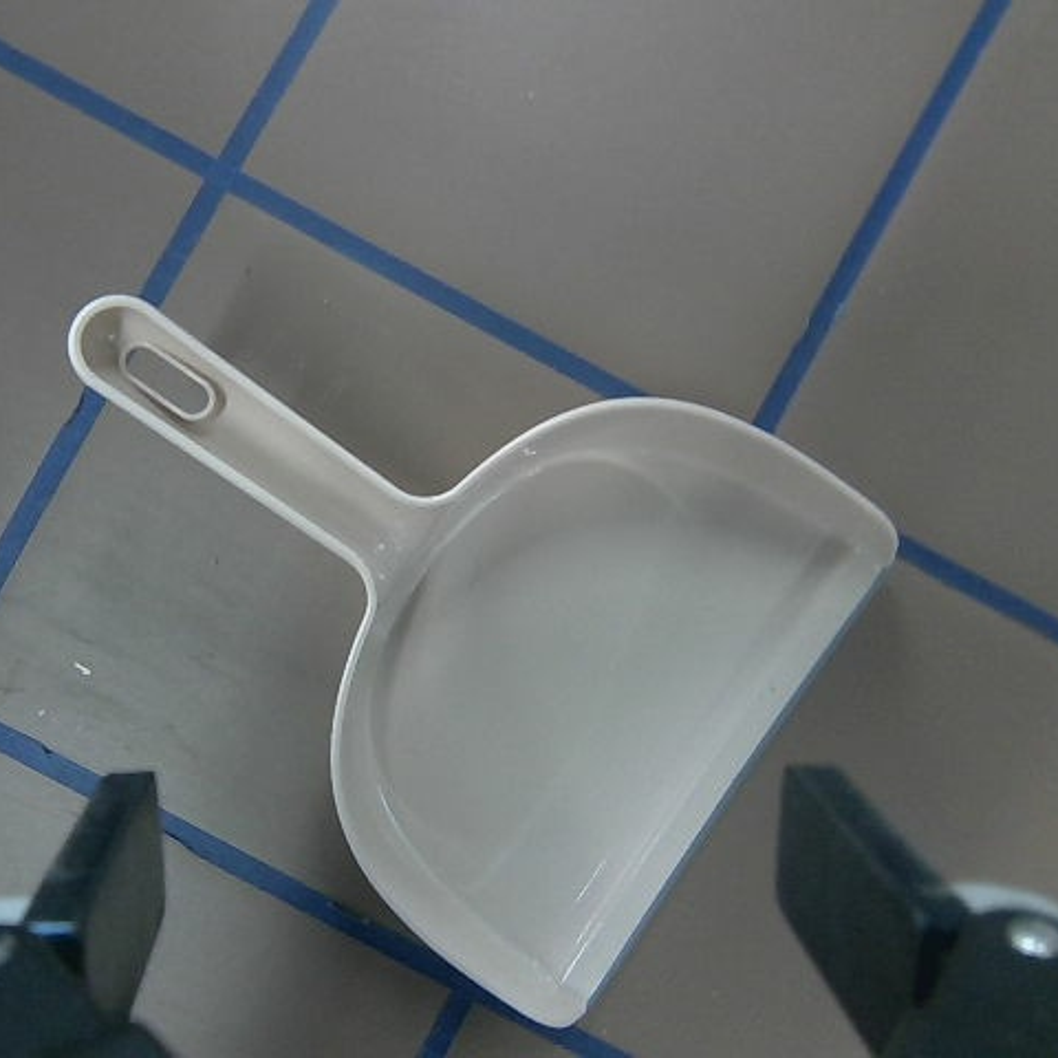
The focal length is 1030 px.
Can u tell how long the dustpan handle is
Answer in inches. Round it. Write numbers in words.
five inches
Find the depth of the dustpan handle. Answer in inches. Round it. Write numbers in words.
fourteen inches
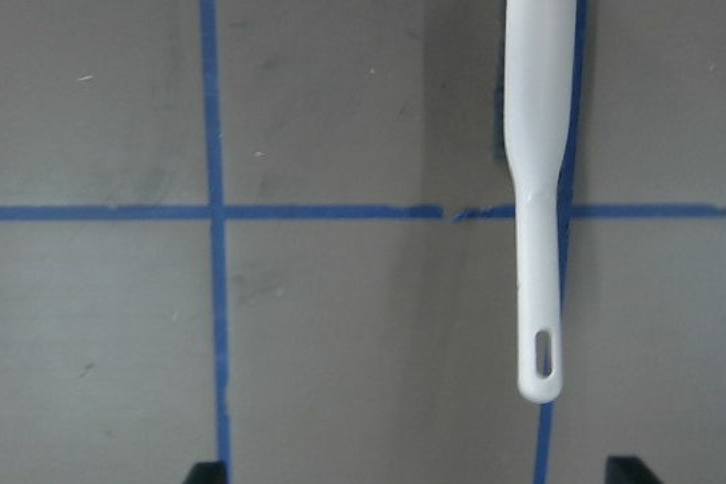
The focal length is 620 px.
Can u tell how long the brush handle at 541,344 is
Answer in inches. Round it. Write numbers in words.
five inches
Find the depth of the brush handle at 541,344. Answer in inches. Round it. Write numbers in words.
fifteen inches
